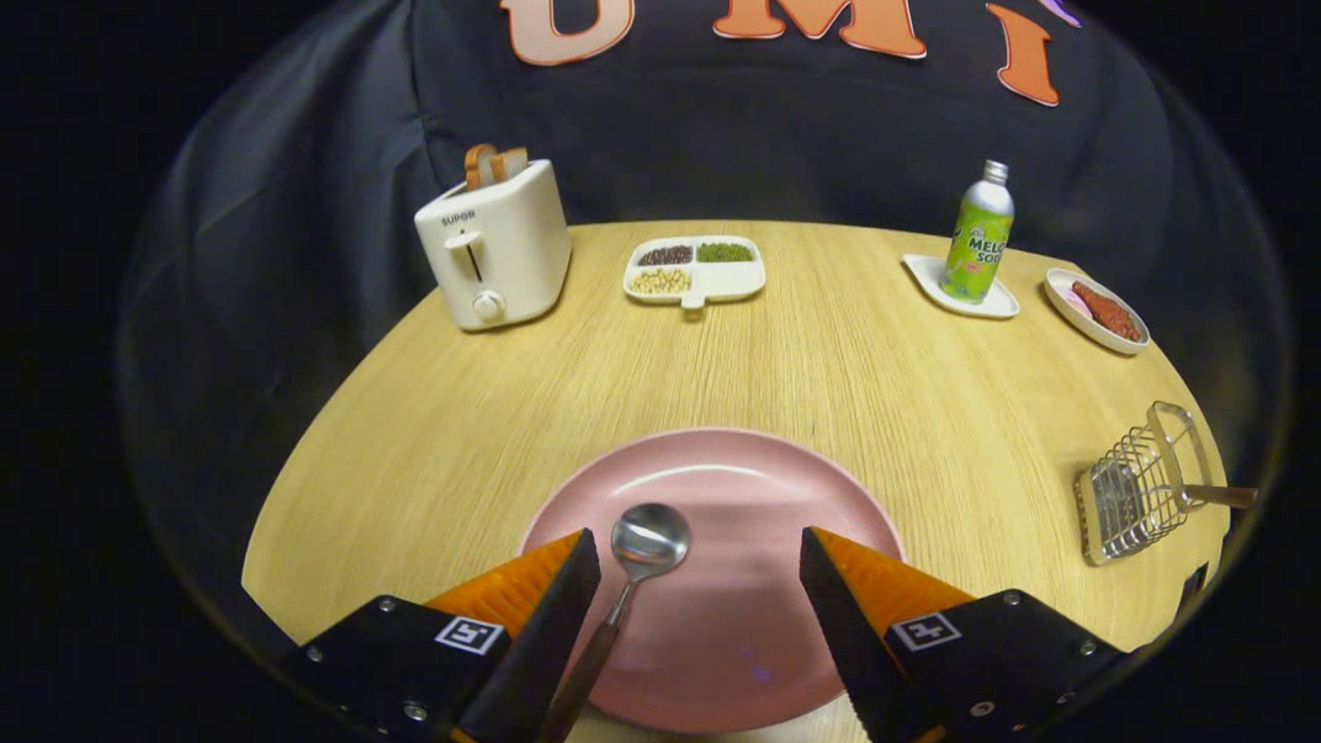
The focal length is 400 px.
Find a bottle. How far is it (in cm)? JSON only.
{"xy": [976, 234], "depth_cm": 34.8}
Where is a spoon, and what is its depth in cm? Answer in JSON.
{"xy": [637, 571], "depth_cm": 19.5}
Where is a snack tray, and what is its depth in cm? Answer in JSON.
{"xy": [694, 269], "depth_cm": 46.6}
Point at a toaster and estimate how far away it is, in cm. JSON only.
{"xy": [494, 247], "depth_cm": 34.2}
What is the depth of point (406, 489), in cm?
25.1
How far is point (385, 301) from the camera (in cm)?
67.0
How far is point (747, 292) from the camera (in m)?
0.424
